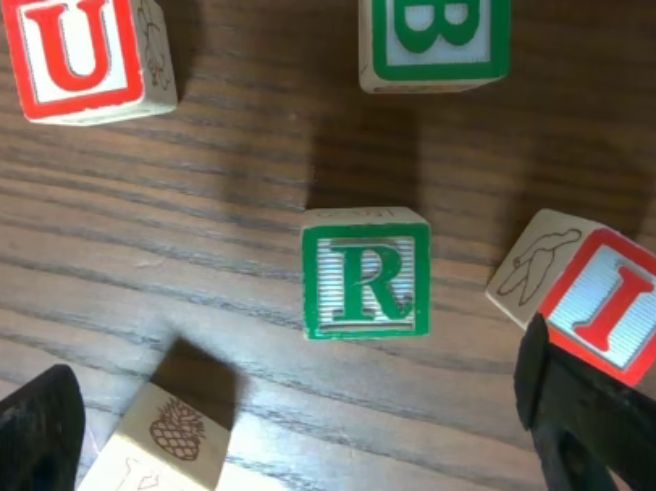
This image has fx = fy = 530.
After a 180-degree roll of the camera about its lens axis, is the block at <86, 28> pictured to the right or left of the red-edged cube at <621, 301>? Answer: right
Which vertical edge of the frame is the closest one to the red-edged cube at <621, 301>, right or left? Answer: right
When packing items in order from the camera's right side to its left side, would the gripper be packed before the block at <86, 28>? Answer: yes
